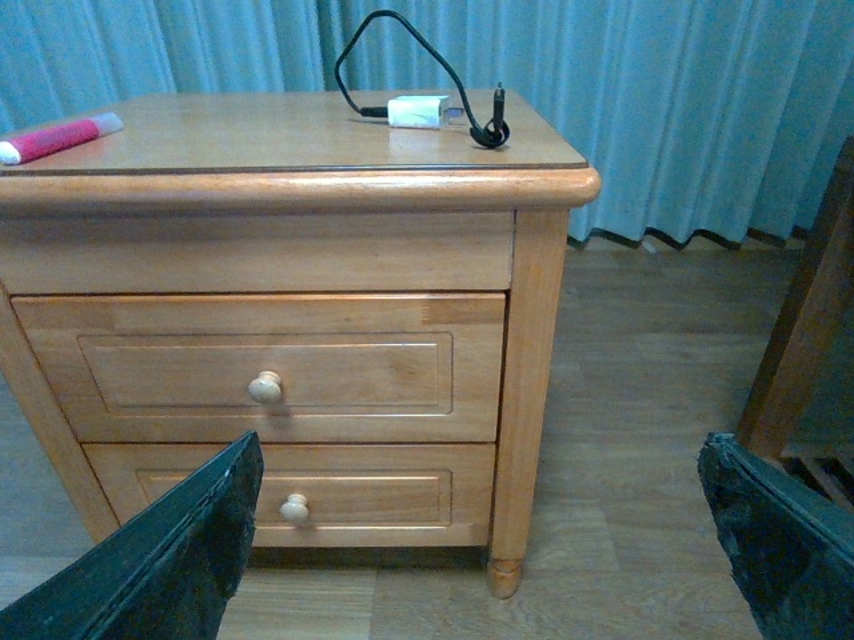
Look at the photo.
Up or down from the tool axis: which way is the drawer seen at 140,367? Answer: Down.
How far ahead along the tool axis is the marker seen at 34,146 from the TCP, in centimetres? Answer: Approximately 30 centimetres.
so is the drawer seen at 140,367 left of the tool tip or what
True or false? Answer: True.
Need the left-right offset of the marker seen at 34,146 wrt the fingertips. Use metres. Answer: Left: 0.28 metres.
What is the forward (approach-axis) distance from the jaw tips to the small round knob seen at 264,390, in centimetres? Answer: Approximately 25 centimetres.
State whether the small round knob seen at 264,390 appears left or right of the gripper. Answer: Left.
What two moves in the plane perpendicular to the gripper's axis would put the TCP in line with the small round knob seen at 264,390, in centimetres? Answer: Left: 13 centimetres; down: 18 centimetres.
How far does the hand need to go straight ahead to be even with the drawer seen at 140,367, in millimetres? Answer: Approximately 273 millimetres.
